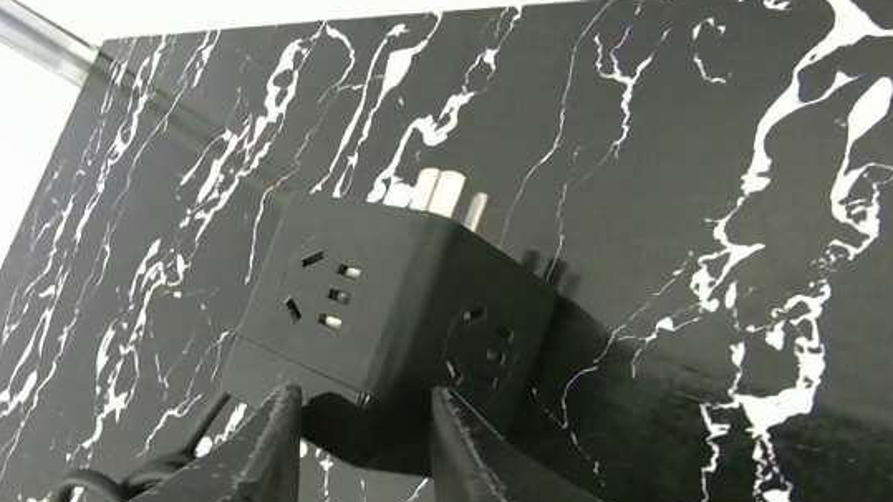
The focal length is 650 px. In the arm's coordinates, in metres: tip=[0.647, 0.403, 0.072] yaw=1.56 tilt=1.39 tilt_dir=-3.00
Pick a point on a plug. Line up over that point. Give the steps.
Plug: pixel (385, 304)
Where the gripper would land: (366, 403)
Offset right in the picture ~ 0.014 m
Offset up in the picture ~ 0.017 m
Picture right, in the arm's axes = (cos(yaw), sin(yaw)) = (cos(1.56), sin(1.56)) = (0.011, 1.000)
Picture up, in the arm's axes = (-sin(yaw), cos(yaw)) = (-1.000, 0.011)
Move = offset right * picture right + offset up * picture up = 0.014 * (0.011, 1.000) + 0.017 * (-1.000, 0.011) = (-0.017, 0.014) m
Goal = tip + move = (0.647, 0.403) + (-0.017, 0.014) = (0.630, 0.417) m
Length of the move = sqrt((-0.017)**2 + 0.014**2) = 0.022 m
Already lined up (within 0.02 m)? 0.022 >= 0.02, so no
